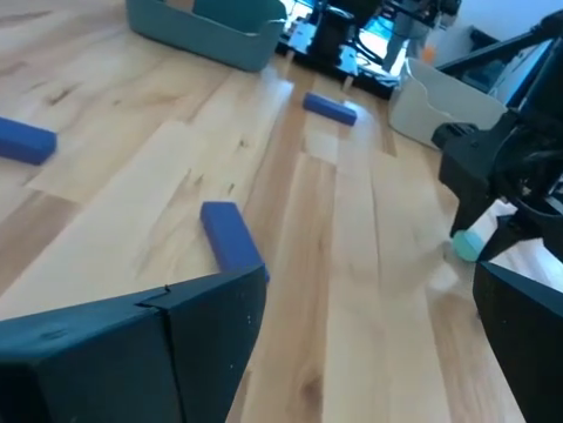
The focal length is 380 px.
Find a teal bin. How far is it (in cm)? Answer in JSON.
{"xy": [232, 34], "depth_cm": 48.2}
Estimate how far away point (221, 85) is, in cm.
46.2
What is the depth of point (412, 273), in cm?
33.5
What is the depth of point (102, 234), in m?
0.237
